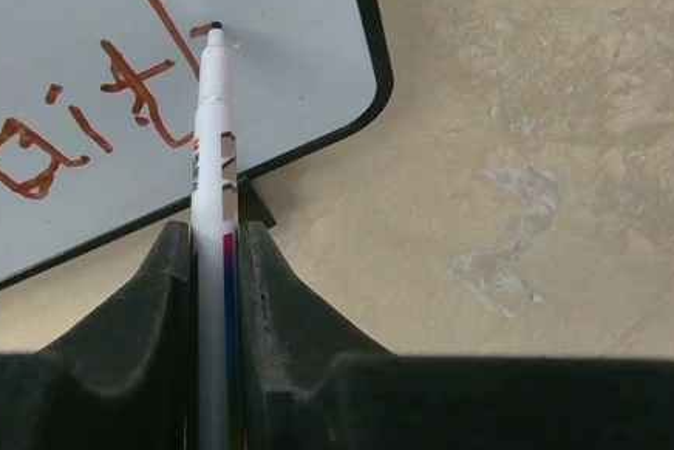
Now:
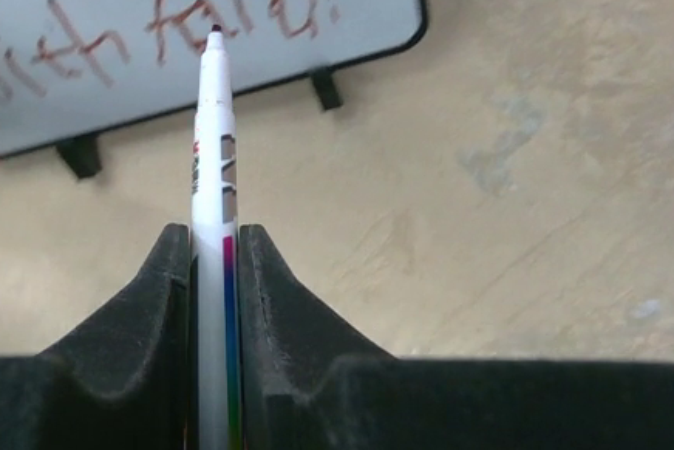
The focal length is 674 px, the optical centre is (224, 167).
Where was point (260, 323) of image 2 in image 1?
on the gripper
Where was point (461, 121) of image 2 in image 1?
[448, 211]
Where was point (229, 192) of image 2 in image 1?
moved
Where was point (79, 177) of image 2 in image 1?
out of view
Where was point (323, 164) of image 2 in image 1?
hidden
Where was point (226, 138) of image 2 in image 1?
moved
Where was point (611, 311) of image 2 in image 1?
out of view
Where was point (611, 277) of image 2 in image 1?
out of view
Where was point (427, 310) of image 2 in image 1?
out of view
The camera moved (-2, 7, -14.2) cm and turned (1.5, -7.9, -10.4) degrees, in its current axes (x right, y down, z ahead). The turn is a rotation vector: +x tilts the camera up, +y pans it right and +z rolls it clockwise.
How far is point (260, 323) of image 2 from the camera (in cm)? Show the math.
Match in image 1: it moves with the camera, so can't triangulate
Depth by eye ≈ 8.8 cm
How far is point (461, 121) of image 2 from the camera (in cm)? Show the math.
Match in image 1: (448, 211)
Lens distortion: small
Without the rotation = (448, 211) rotated by (-1.5, 7.9, 10.4) degrees = (543, 283)
Shift in y = 283 − 121 = 162 px
Pixels from centre = 283 − 167 = 116 px
Depth = (focal length × move down − pixels from centre × move ahead) ÷ shift = (674 × 7 − 116 × (-14.2)) ÷ 162 = (4718 − (-1647.2)) ÷ 162 = 6365.2 ÷ 162 = 39.3 cm
